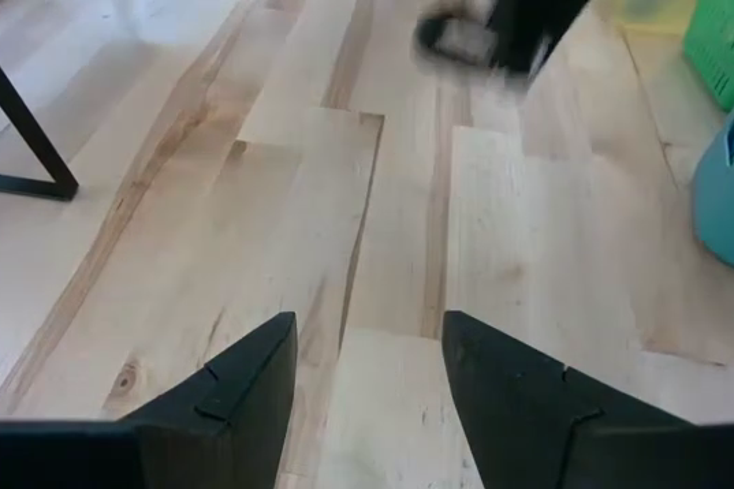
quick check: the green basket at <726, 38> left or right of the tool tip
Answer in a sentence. The green basket at <726, 38> is positioned to the gripper's right.
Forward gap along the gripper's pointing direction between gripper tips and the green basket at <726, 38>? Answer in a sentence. Measured along the approach axis, the fingertips are short of the green basket at <726, 38> by 23.0 cm.
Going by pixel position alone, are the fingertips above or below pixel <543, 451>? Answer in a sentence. The fingertips appear above pixel <543, 451> in the photo.
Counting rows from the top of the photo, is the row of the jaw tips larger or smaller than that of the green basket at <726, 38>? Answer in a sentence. The row number is larger for the jaw tips.
